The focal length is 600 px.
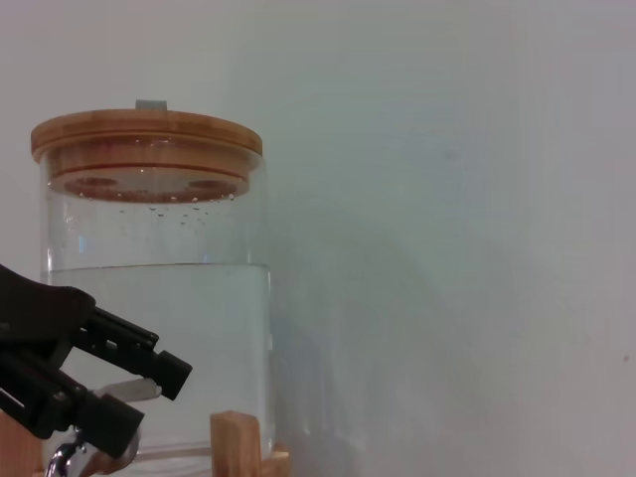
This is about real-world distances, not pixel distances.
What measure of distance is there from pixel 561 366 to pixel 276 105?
0.319m

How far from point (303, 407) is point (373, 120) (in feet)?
0.811

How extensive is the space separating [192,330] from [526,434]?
237mm

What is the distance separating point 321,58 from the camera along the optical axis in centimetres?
52.0

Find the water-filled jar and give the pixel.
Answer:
(160, 299)

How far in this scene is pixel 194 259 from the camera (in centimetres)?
36.9

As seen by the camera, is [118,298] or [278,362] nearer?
[118,298]

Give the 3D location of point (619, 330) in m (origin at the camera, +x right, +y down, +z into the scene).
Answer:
(0.188, 0.057, 0.387)

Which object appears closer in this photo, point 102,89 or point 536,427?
point 536,427

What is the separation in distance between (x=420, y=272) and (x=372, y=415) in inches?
4.75

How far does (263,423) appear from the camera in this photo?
0.375m

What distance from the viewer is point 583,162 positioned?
403 mm

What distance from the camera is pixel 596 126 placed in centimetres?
40.0

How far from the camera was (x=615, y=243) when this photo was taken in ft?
1.280

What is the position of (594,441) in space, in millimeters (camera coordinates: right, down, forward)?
(174, 129, 392)

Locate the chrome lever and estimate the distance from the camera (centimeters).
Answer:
(130, 391), 31.5 centimeters

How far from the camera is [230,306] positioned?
0.374 metres

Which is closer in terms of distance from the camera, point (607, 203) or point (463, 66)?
point (607, 203)

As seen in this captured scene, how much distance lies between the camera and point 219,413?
35.5cm
